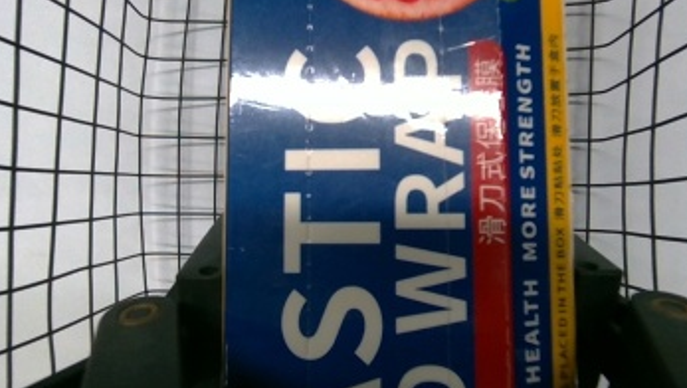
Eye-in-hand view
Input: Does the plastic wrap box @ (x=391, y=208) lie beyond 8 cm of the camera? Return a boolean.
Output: false
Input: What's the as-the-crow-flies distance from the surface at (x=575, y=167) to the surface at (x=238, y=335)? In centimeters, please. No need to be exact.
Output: 11 cm
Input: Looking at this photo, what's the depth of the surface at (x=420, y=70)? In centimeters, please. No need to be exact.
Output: 6 cm
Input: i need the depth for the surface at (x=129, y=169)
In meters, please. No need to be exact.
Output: 0.16 m
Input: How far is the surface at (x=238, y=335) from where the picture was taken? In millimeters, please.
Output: 56 mm
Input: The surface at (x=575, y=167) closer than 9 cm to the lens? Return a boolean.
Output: false
